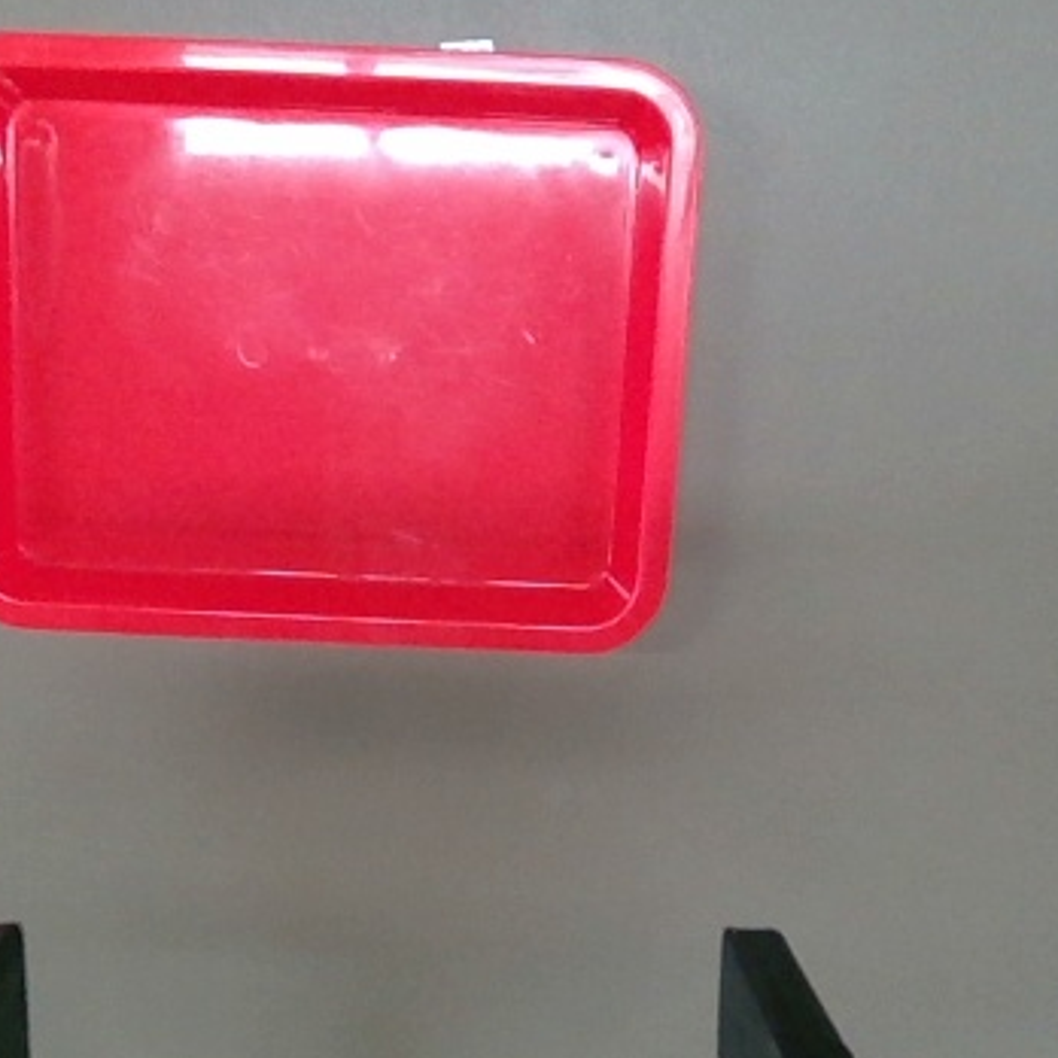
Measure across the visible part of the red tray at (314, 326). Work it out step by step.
Actual size ≈ 25.8 cm
Edge pixels: (295, 636), (319, 47)
Apparent size = √((319 - 295)² + (636 - 47)²) = 589 px
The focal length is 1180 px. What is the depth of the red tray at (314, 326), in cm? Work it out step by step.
Depth = focal length · actual size / apparent size = 1180 · 25.8 / 589 = 51.7 cm
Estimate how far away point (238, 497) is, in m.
0.56
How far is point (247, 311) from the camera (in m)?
0.55
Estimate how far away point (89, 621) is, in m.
0.55
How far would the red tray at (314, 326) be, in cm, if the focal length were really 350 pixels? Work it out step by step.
Depth = focal length · actual size / apparent size = 350 · 25.8 / 589 = 15.3 cm
